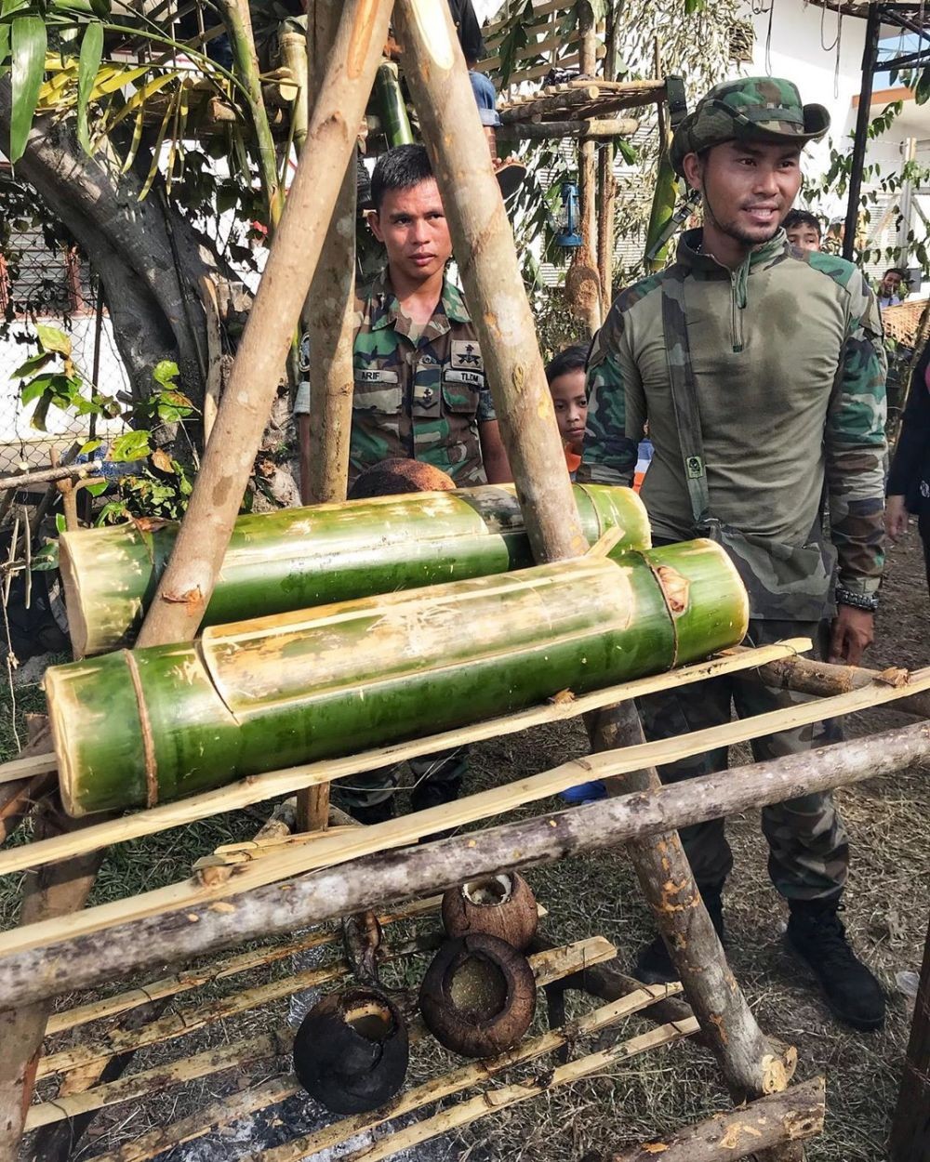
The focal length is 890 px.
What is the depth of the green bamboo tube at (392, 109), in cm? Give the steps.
Edge pixels: (381, 63), (401, 145)
True size ~ 36.8 cm
Size in pixels = sqrt((401 - 381)**2 + (145 - 63)**2) = 84 px
Distance = focal length * true size / size in pixels = 890 * 36.8 / 84 = 389.9 cm
